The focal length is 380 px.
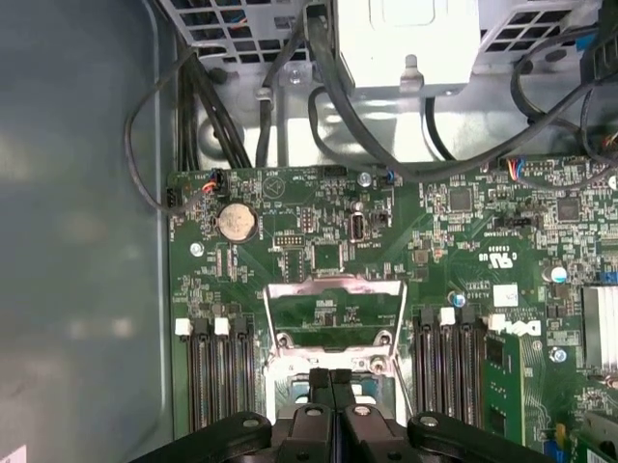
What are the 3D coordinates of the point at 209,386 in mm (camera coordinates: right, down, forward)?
(-54, 83, 209)

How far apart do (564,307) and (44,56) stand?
256 millimetres

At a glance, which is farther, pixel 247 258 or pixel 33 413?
pixel 247 258

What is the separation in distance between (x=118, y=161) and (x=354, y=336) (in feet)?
0.480

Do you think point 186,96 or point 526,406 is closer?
point 526,406

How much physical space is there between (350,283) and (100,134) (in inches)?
5.44

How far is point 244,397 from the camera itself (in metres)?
0.209

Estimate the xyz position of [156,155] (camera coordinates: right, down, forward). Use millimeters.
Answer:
(-81, -44, 208)

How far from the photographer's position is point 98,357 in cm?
14.9

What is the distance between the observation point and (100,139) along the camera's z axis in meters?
0.155

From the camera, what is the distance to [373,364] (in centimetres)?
20.0

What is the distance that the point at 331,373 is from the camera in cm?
15.1

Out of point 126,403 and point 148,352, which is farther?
point 148,352

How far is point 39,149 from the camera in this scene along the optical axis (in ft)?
0.387

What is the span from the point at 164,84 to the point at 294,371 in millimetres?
164

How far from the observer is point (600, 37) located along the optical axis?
0.517 ft

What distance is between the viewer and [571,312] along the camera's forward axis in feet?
0.671

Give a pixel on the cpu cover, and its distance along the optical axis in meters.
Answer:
(333, 285), 0.210 meters
